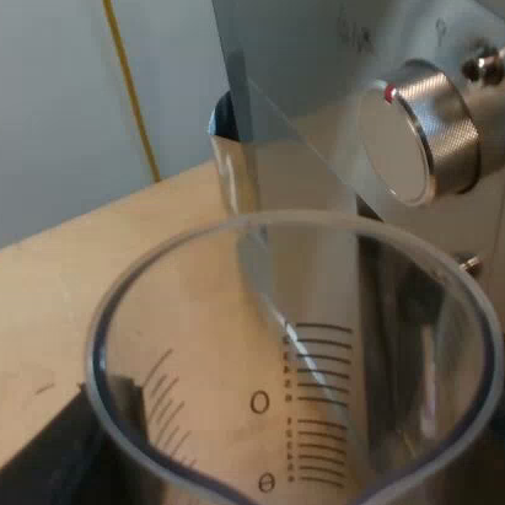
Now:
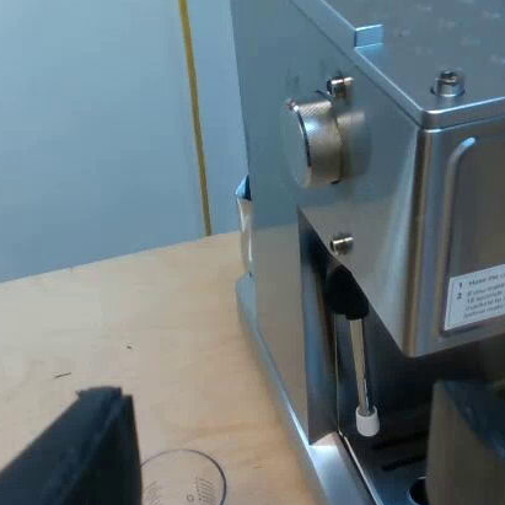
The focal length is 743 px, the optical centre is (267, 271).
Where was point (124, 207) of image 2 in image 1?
[43, 135]
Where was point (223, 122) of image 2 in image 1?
[140, 19]
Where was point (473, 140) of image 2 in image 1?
out of view
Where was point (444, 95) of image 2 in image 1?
out of view
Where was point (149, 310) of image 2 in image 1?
hidden
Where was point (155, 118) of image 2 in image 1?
[60, 26]
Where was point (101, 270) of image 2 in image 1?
[54, 243]
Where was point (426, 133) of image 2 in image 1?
out of view
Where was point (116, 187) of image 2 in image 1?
[29, 114]
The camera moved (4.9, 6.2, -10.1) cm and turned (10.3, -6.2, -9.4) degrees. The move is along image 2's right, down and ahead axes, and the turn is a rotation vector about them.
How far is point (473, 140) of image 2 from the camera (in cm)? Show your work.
Match in image 1: out of view, so can't triangulate
Depth ≈ 22.3 cm
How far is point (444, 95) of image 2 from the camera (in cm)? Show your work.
Match in image 1: out of view, so can't triangulate
Depth ≈ 22.5 cm
